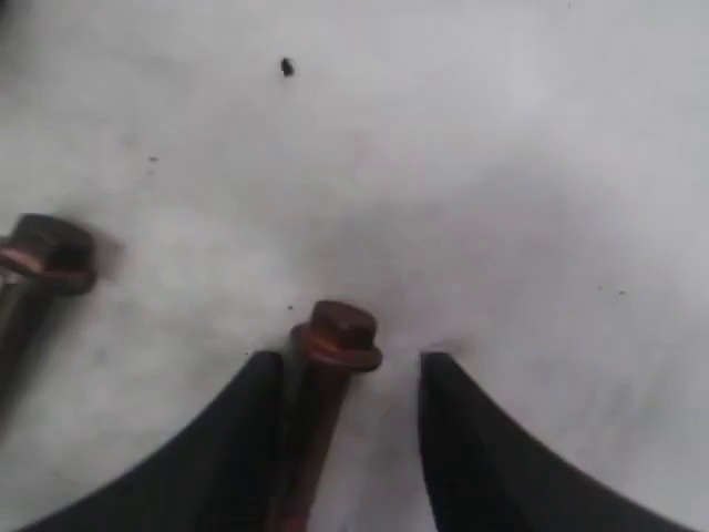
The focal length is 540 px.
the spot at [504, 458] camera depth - 7.8 cm
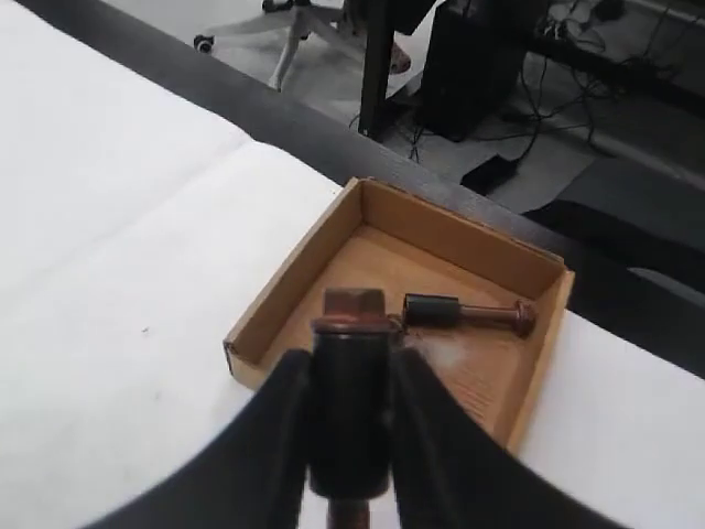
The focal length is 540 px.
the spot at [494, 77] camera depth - 164.6 cm
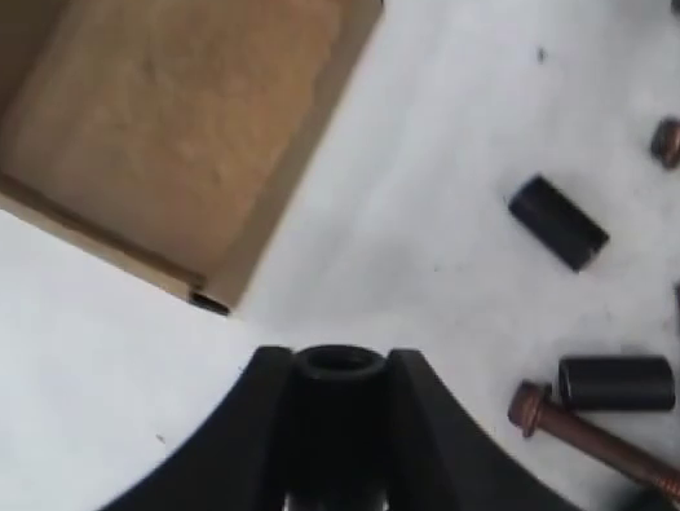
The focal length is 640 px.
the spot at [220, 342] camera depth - 26.5 cm
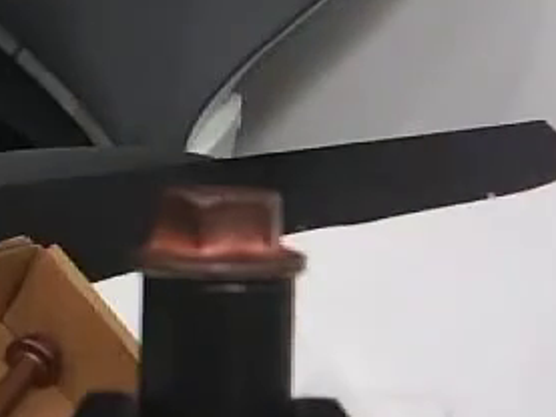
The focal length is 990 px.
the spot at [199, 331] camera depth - 10.8 cm
